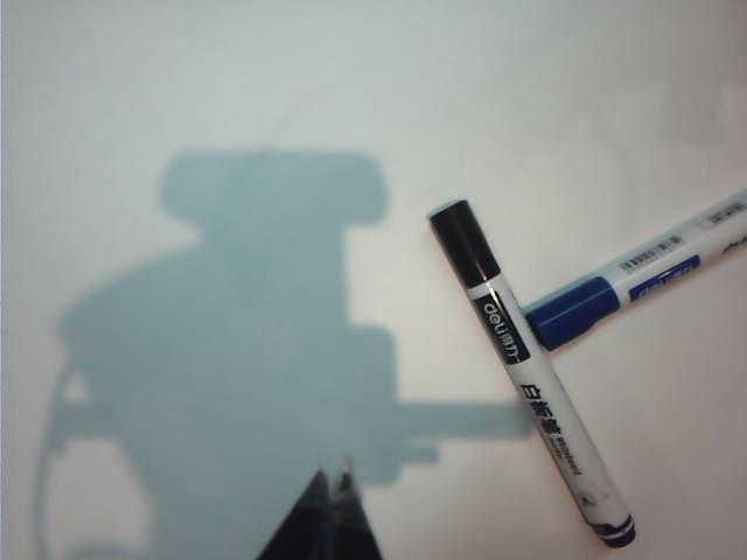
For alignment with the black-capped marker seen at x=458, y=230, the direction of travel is right.
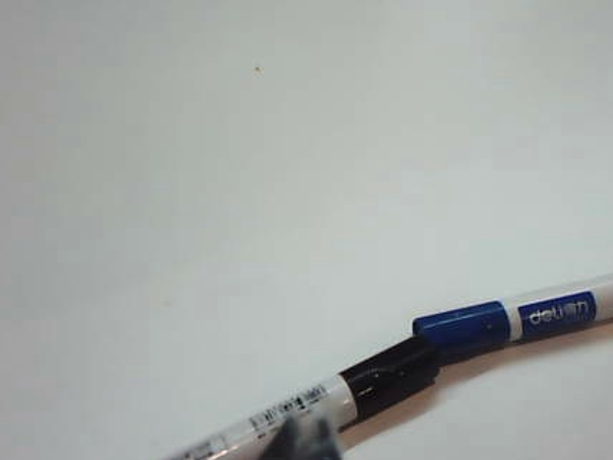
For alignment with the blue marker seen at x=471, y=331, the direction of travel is right.
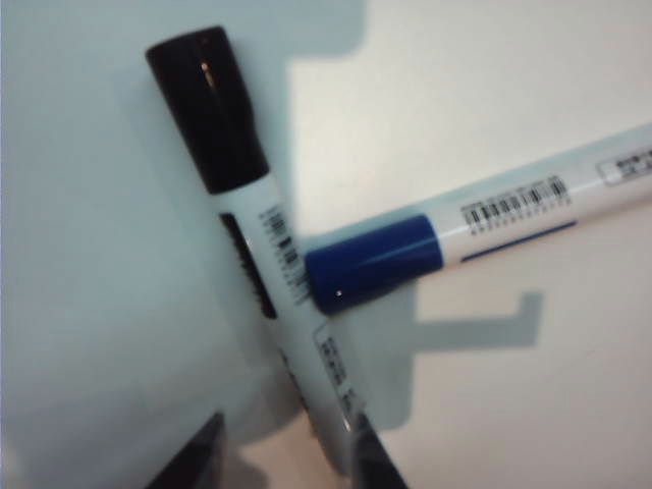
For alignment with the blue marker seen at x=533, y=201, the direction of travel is right.
